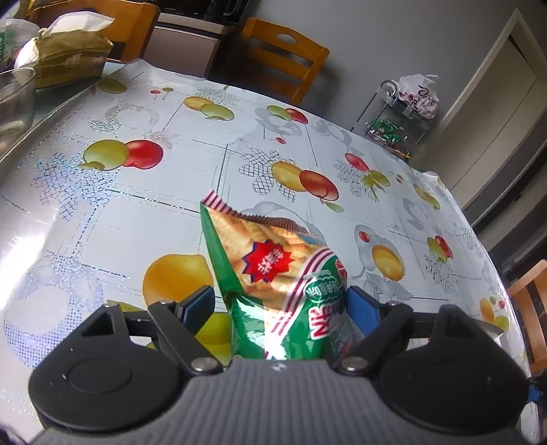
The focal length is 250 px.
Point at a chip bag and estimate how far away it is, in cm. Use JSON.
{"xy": [282, 283], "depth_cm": 11.8}
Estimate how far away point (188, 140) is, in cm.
28.8
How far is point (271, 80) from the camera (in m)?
1.107
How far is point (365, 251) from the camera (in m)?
0.291
